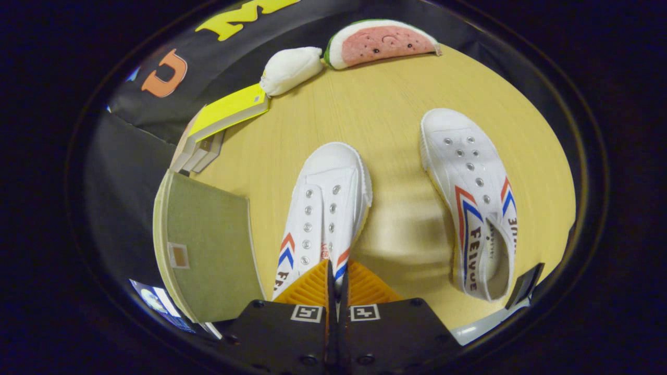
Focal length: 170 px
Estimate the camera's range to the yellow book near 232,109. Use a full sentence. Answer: The yellow book near 232,109 lies at roughly 34.4 centimeters from the camera.
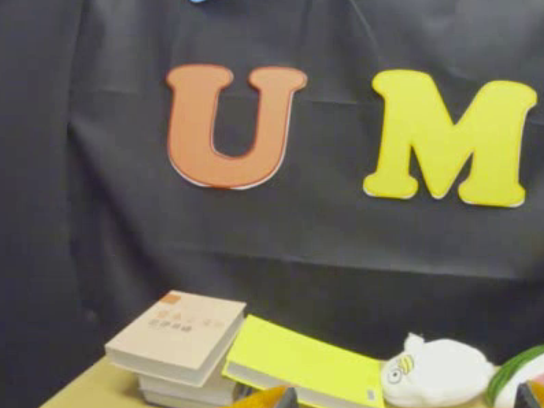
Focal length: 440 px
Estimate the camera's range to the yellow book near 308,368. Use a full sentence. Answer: The yellow book near 308,368 lies at roughly 65.8 centimeters from the camera.
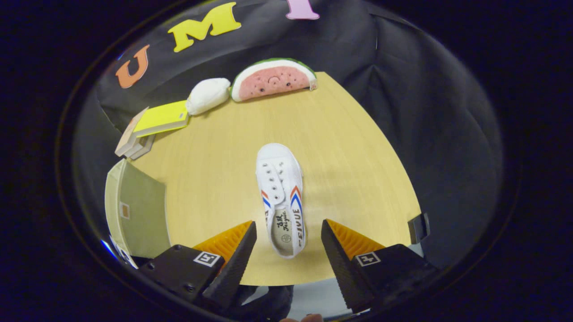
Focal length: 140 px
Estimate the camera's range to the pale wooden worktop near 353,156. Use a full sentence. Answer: The pale wooden worktop near 353,156 lies at roughly 28.8 centimeters from the camera.
